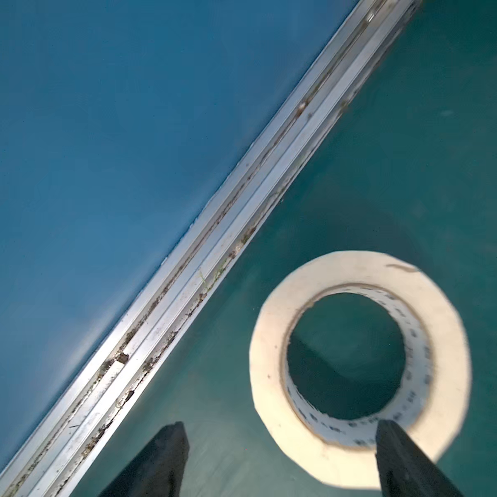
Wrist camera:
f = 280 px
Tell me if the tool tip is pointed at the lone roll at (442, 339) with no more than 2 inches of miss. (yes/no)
No
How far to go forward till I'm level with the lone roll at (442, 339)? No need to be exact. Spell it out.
Two inches
